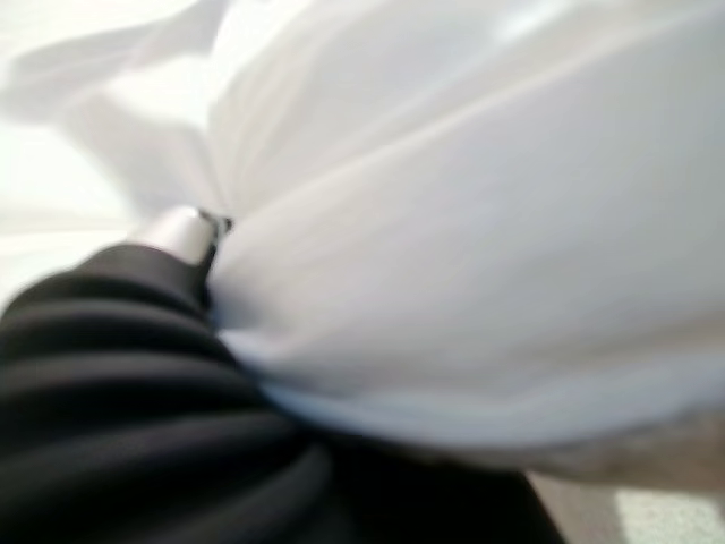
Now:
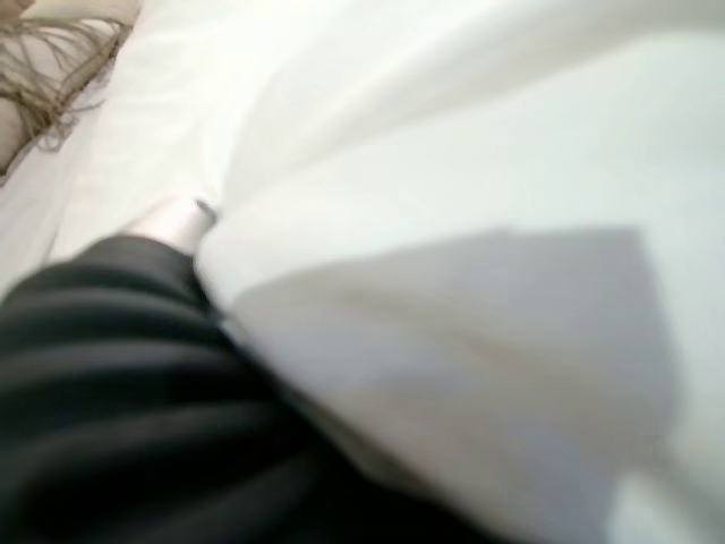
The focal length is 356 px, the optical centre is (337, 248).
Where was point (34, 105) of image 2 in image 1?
out of view
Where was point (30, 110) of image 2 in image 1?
out of view
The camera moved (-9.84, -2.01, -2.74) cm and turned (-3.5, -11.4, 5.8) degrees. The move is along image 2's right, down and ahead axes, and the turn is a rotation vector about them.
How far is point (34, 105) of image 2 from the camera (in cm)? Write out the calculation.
Match in image 1: out of view, so can't triangulate
Depth by eye ~ 75.8 cm
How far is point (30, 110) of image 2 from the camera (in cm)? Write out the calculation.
Match in image 1: out of view, so can't triangulate
Depth by eye ~ 75.7 cm
